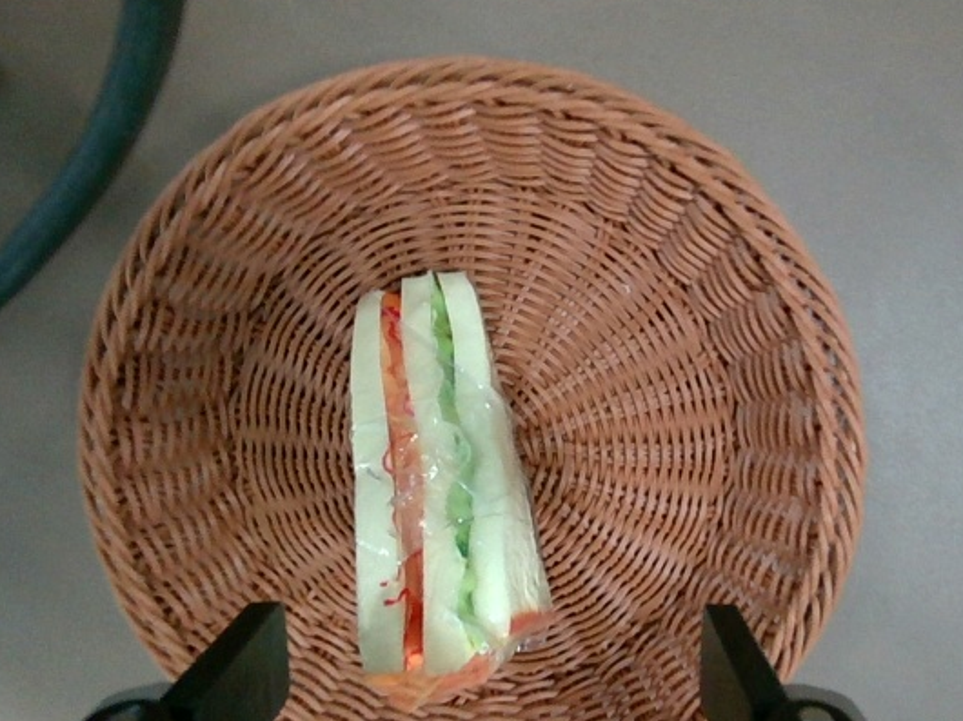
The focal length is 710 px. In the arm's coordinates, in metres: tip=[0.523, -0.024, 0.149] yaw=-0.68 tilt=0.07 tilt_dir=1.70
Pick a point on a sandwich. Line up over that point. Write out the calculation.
Sandwich: pixel (451, 578)
Going straight down, the gripper lands at: (520, 537)
Error right in the picture: about -0.018 m
Error up in the picture: about -0.006 m
Picture right, in the arm's axes = (cos(yaw), sin(yaw)) = (cos(-0.68), sin(-0.68)) = (0.778, -0.629)
Picture up, in the arm's axes = (-sin(yaw), cos(yaw)) = (0.629, 0.778)
Move = error right * picture right + error up * picture up = -0.018 * (0.778, -0.629) + (-0.006) * (0.629, 0.778) = (-0.018, 0.007) m
New position = tip + move = (0.523, -0.024) + (-0.018, 0.007) = (0.505, -0.017) m
Length of the move = sqrt((-0.018)^2 + 0.007^2) = 0.019 m
Lined up to begin with (within 0.02 m)? 0.019 < 0.02, so yes
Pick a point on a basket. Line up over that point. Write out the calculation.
Basket: pixel (665, 325)
Going straight down, the gripper lands at: (520, 537)
Error right in the picture: about 0.054 m
Error up in the picture: about 0.063 m
Picture right, in the arm's axes = (cos(yaw), sin(yaw)) = (cos(-0.68), sin(-0.68)) = (0.778, -0.629)
Picture up, in the arm's axes = (-sin(yaw), cos(yaw)) = (0.629, 0.778)
Move = error right * picture right + error up * picture up = 0.054 * (0.778, -0.629) + 0.063 * (0.629, 0.778) = (0.082, 0.015) m
New position = tip + move = (0.523, -0.024) + (0.082, 0.015) = (0.605, -0.009) m
Length of the move = sqrt(0.082^2 + 0.015^2) = 0.083 m
Lined up to begin with (within 0.02 m)? 0.083 >= 0.02, so no
